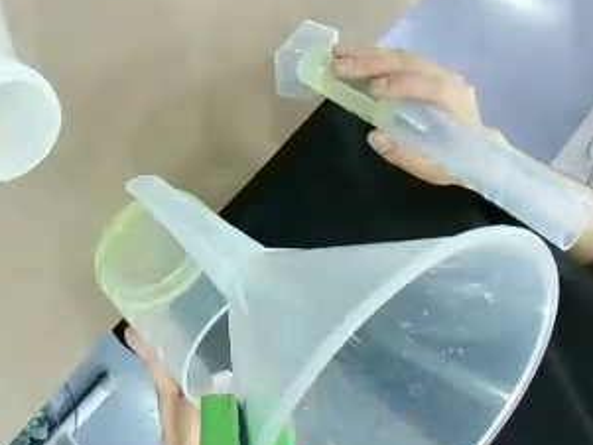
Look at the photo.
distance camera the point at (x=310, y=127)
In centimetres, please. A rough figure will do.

about 65cm

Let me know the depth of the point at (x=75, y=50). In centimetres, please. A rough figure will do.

about 45cm

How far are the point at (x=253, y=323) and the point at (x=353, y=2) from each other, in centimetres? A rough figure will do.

about 51cm

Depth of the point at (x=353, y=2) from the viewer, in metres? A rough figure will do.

about 0.61m

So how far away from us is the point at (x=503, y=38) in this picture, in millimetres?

about 2665mm

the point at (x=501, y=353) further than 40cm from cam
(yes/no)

no

